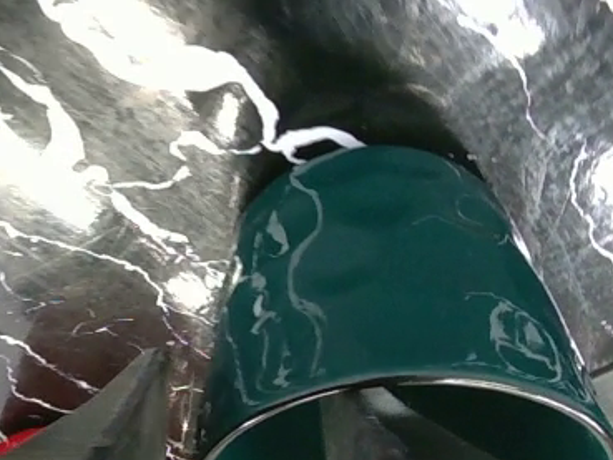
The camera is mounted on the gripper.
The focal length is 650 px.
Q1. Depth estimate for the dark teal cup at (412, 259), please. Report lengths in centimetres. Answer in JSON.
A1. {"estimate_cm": 13.6}

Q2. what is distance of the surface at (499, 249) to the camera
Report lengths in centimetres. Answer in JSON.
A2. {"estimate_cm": 14.8}

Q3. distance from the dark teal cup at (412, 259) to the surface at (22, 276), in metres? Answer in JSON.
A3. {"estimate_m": 0.134}

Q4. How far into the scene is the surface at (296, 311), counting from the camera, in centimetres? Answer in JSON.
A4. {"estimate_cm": 13.1}

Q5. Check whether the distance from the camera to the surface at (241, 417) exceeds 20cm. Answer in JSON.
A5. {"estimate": false}

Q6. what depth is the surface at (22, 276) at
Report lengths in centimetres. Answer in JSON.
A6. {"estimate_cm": 20.5}

